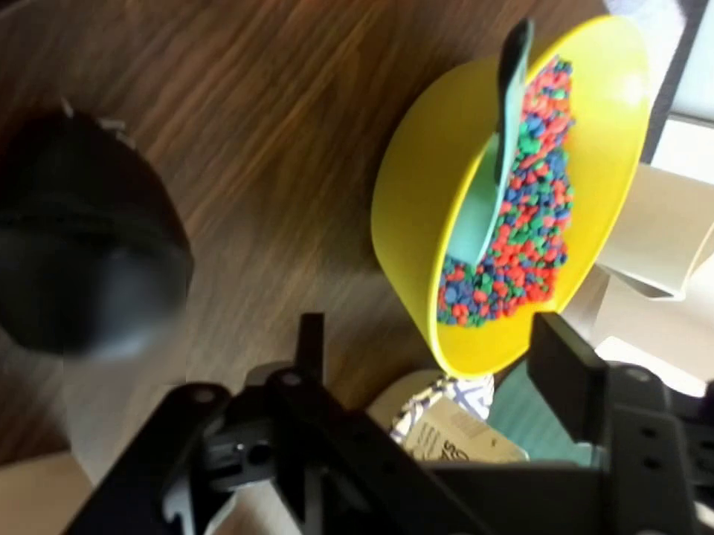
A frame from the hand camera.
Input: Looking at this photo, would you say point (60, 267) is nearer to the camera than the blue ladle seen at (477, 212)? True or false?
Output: true
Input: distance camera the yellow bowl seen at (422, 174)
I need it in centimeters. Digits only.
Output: 22.8
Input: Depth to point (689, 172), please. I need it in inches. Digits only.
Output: 68.6
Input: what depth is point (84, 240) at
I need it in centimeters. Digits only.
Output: 11.9
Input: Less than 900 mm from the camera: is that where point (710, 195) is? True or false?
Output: true
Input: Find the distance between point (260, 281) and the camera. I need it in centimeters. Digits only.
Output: 24.5
